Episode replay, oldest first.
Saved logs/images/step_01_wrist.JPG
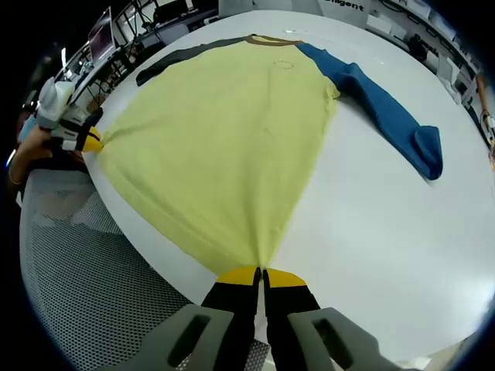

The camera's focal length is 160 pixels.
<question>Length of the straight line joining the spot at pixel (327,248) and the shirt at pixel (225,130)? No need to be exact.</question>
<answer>151 mm.</answer>
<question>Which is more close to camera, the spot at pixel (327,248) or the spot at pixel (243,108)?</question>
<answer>The spot at pixel (327,248).</answer>
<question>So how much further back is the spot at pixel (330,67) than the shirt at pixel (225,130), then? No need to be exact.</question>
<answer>27 mm.</answer>
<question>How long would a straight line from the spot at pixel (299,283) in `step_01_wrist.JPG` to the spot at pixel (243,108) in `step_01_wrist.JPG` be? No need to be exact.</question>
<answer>180 mm.</answer>
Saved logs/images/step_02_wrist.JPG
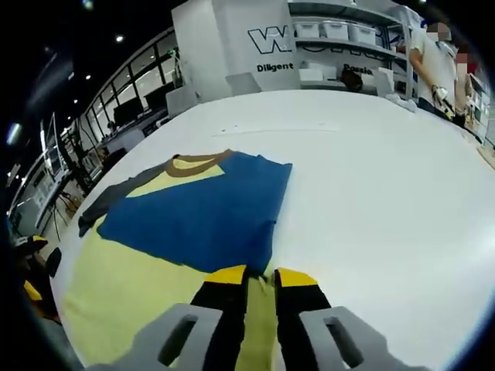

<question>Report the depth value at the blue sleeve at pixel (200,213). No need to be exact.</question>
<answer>178 mm.</answer>
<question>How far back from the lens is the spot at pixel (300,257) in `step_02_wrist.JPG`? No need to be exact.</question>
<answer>127 mm.</answer>
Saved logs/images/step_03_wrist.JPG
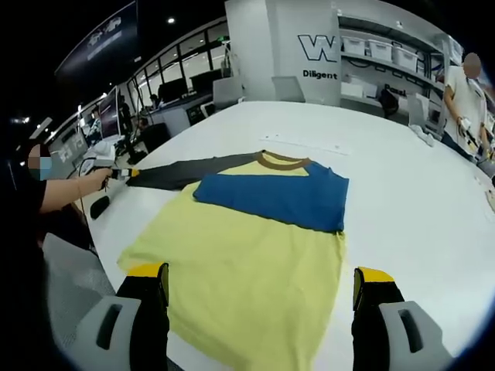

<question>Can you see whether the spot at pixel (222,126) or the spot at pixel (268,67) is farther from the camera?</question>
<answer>The spot at pixel (268,67).</answer>
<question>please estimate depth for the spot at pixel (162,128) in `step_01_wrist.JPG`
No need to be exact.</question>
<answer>179 mm.</answer>
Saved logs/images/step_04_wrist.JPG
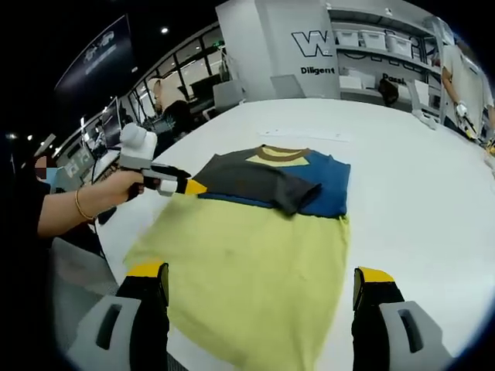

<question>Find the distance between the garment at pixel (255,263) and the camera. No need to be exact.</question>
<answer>203 mm.</answer>
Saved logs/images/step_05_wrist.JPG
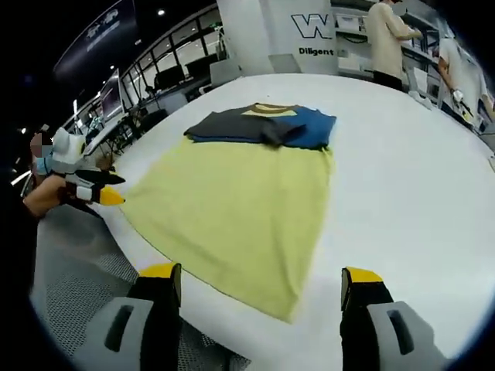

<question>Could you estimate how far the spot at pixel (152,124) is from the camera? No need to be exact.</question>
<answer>2121 mm.</answer>
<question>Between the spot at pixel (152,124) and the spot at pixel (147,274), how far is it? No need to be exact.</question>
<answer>2878 mm.</answer>
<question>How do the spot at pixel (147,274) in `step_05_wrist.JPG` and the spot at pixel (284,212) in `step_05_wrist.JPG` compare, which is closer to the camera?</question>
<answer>The spot at pixel (147,274) in `step_05_wrist.JPG`.</answer>
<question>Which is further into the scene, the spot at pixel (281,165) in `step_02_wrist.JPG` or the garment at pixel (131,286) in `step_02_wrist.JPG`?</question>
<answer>The spot at pixel (281,165) in `step_02_wrist.JPG`.</answer>
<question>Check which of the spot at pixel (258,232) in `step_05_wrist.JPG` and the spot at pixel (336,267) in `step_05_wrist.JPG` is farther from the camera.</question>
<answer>The spot at pixel (258,232) in `step_05_wrist.JPG`.</answer>
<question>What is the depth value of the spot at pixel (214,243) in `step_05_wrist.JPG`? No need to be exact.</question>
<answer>173 mm.</answer>
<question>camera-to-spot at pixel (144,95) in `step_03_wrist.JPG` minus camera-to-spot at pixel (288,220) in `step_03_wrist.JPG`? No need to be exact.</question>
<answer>3577 mm.</answer>
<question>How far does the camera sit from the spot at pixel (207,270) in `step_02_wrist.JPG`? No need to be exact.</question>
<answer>127 mm.</answer>
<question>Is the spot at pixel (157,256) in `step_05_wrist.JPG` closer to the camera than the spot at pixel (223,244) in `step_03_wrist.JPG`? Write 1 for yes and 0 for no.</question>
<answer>1</answer>
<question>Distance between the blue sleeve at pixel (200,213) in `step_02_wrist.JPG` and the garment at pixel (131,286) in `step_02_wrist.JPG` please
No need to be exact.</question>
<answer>122 mm.</answer>
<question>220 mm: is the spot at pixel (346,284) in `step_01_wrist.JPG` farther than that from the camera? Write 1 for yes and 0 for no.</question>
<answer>0</answer>
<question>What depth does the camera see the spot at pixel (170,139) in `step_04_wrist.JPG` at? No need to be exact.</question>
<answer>2238 mm.</answer>
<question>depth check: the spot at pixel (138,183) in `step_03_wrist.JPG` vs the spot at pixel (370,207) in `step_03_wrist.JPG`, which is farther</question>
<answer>The spot at pixel (138,183) in `step_03_wrist.JPG`.</answer>
